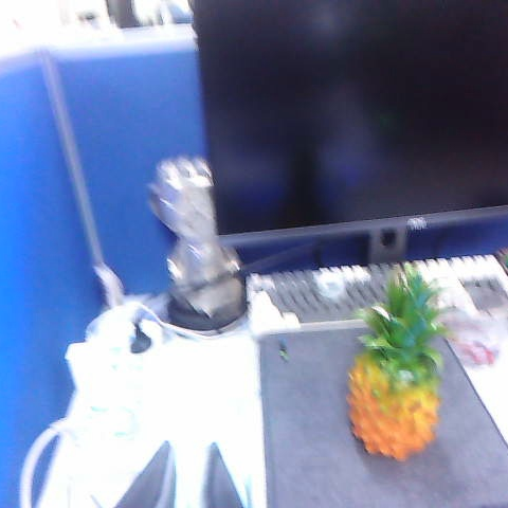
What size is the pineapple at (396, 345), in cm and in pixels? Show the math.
True span ≈ 20.6 cm
Edges: (389, 456), (402, 272)
Span in the image = √((402 - 389)² + (456 - 272)²) = 184 px
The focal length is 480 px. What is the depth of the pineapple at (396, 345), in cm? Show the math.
Depth = focal length × true span / span in the image = 480 × 20.6 / 184 = 53.7 cm
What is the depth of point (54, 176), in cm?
70.4
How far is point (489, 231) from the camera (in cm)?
88.9
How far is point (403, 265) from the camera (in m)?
0.85
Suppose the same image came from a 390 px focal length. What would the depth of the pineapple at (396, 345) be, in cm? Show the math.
Depth = focal length × true span / span in the image = 390 × 20.6 / 184 = 43.7 cm
